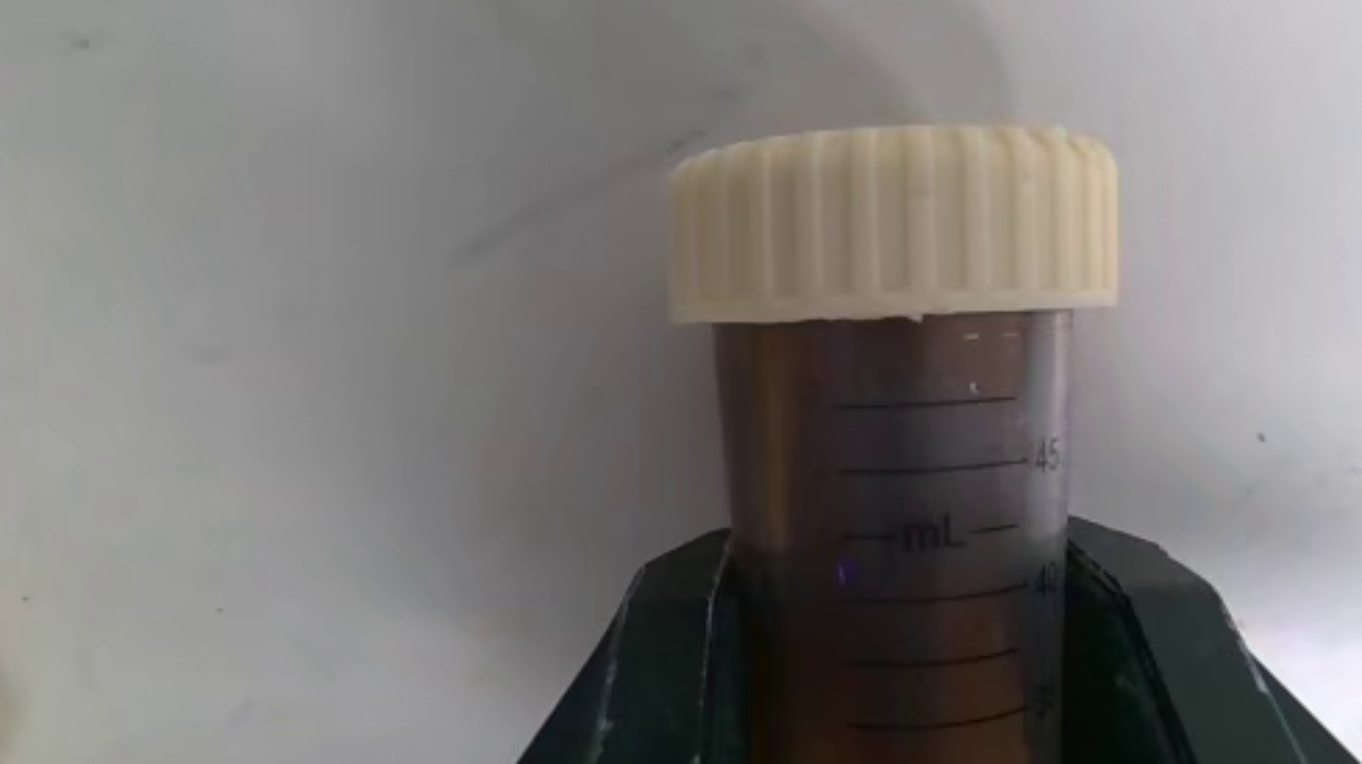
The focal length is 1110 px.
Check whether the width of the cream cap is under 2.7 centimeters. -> Yes
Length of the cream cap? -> 3.1 centimeters
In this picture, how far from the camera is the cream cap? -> 7.2 centimeters
